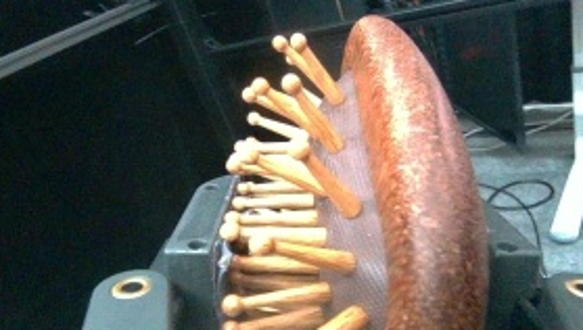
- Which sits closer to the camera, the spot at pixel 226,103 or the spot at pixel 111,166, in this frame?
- the spot at pixel 111,166
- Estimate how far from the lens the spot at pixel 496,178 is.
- about 1.69 meters
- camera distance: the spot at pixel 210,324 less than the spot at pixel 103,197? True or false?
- true
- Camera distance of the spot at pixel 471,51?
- about 1.80 meters
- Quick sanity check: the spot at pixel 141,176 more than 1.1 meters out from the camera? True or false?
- true
